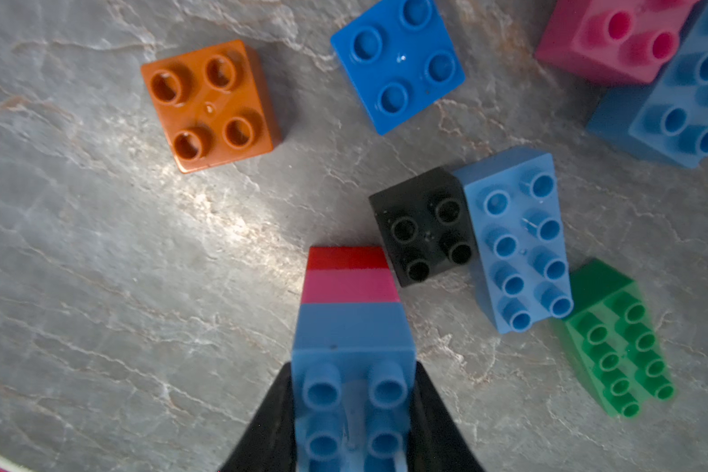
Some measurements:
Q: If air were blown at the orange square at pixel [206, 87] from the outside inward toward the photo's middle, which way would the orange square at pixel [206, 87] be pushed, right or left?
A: right
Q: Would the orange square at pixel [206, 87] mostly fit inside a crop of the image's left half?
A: yes
